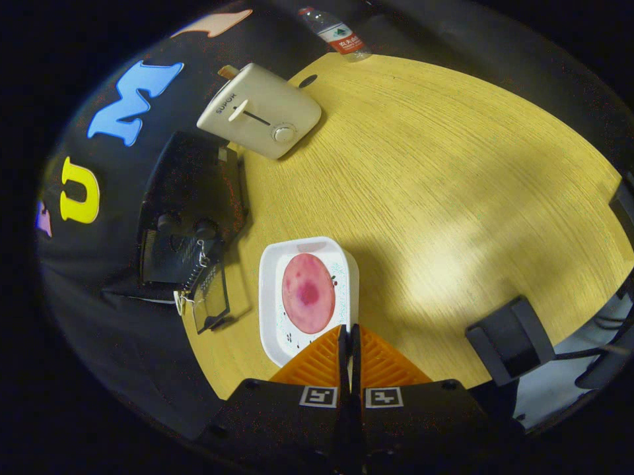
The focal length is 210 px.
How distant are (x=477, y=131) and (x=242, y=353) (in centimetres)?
51.9

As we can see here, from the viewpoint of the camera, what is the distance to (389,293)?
17.2cm

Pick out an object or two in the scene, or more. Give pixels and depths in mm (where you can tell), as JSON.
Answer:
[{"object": "cream pop-up toaster", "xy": [261, 112], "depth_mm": 242}, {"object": "water bottle", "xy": [335, 31]}, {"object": "white rectangular tray", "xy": [273, 277], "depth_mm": 236}, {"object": "black bracket", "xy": [509, 340], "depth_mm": 85}, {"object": "black toaster oven", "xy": [191, 191], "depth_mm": 308}]

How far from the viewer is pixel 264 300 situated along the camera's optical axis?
0.23 meters

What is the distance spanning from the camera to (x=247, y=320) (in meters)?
0.32

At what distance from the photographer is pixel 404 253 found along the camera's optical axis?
0.17 metres

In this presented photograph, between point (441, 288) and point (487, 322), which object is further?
point (441, 288)

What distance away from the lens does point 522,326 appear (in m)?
0.08

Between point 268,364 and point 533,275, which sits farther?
point 268,364

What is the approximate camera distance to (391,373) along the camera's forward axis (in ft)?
0.25

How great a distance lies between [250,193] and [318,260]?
0.908 ft

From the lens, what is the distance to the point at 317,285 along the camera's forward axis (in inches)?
7.28

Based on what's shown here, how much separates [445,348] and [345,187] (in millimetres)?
218

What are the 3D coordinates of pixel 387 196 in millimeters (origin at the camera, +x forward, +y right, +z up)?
(200, 69, 48)

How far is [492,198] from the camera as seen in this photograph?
0.13 m

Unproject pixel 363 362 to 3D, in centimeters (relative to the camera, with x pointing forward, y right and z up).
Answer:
(9.1, 2.1, -7.6)

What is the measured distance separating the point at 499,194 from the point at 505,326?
0.12 meters

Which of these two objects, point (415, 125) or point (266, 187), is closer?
point (415, 125)
